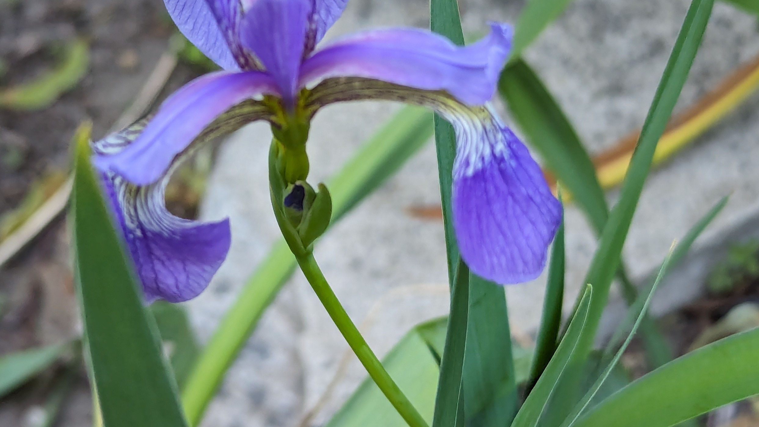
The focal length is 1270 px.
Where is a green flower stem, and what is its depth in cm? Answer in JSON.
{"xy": [380, 375], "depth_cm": 23.2}
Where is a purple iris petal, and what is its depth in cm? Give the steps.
Pixel: (417, 60)
Edge pixels: (310, 58), (502, 63)
Size in pixels = sqrt((502 - 310)^2 + (63 - 58)^2) = 192 px
Real size: about 3.4 cm
Depth = focal length * real size / size in pixels = 1270 * 3.4 / 192 = 22.5 cm
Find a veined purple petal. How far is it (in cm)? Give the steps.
Pixel: (480, 180)
Edge pixels: (363, 78), (545, 262)
Size in pixels = sqrt((545 - 363)^2 + (262 - 78)^2) = 259 px
Real size: about 4.5 cm
Depth = focal length * real size / size in pixels = 1270 * 4.5 / 259 = 22.1 cm
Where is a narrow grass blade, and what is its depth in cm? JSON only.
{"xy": [485, 295], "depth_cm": 26.8}
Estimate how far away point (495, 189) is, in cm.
21.9
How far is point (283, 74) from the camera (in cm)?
22.6
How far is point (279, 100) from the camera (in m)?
0.232
